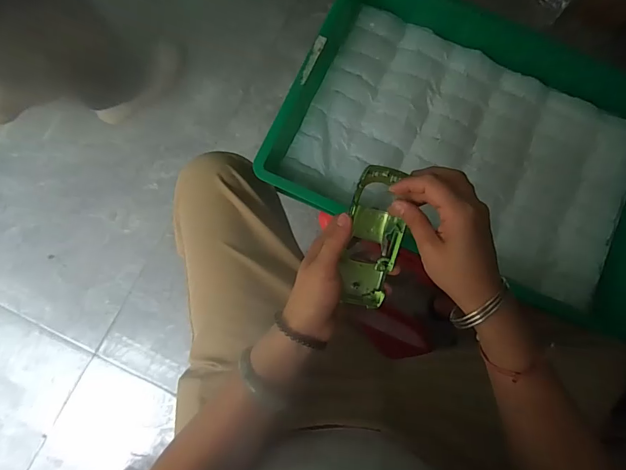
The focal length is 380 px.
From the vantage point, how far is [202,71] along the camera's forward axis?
106.4 cm

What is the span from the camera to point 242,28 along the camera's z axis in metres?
1.096

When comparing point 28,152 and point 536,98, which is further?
point 28,152

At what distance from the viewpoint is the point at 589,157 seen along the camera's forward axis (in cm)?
54.1

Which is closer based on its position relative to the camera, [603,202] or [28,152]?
[603,202]

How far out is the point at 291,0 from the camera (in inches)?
43.88

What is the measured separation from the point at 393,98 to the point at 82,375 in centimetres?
100.0

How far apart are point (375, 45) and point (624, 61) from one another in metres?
0.877

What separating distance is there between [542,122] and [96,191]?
104.8cm

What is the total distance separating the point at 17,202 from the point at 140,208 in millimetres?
302

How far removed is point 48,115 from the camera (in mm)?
1029

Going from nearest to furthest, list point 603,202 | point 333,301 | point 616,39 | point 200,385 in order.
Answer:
point 333,301 → point 200,385 → point 603,202 → point 616,39

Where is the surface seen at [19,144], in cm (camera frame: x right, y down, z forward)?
(-74.4, -23.6, 106.0)

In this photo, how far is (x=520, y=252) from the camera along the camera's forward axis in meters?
0.548

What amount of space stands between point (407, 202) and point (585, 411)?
1.570ft

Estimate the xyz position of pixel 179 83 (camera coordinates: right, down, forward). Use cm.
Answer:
(-35.5, -41.2, 106.2)

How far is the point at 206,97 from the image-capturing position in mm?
1076

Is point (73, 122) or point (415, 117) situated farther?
point (73, 122)

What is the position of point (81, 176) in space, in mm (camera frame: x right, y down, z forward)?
(-598, -156, 1068)

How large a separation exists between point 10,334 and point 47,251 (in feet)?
0.719

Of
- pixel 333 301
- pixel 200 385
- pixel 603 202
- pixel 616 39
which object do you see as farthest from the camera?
pixel 616 39

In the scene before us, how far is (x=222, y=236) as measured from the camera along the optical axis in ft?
1.620

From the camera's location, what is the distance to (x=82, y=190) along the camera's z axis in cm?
106.3
